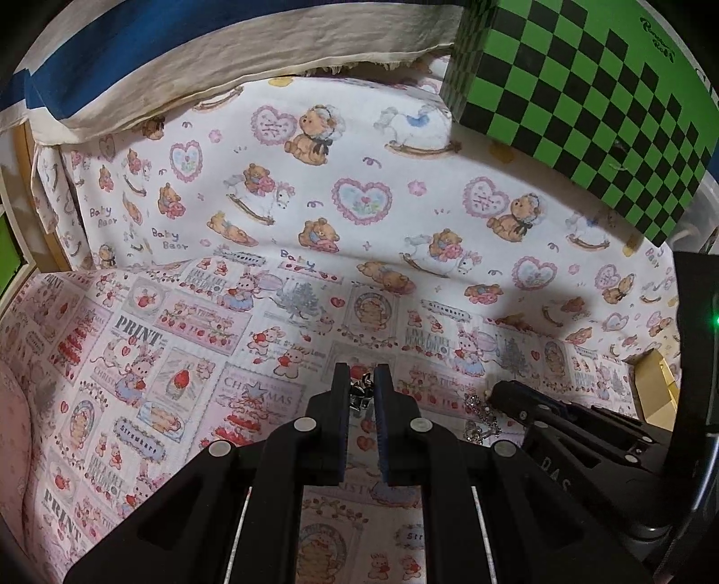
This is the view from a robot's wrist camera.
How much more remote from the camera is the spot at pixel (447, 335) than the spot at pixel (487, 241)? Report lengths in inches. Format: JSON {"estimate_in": 1.3}
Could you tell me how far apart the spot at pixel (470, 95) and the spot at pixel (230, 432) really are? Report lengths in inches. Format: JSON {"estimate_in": 7.9}
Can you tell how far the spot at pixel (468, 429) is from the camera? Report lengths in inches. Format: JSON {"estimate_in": 5.9}
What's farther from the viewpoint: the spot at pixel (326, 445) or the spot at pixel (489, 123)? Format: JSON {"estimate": "spot at pixel (489, 123)"}
